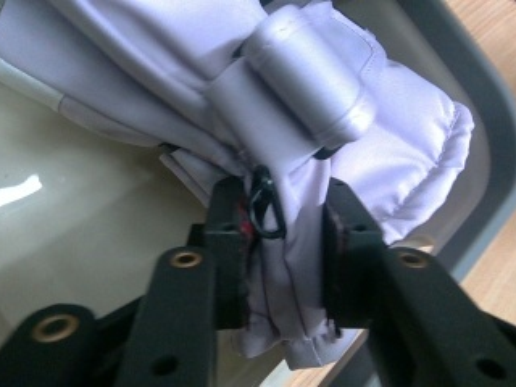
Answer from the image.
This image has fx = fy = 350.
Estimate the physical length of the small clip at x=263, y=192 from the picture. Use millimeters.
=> 17 millimeters
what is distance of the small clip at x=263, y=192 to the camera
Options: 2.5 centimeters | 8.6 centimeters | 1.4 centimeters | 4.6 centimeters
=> 8.6 centimeters
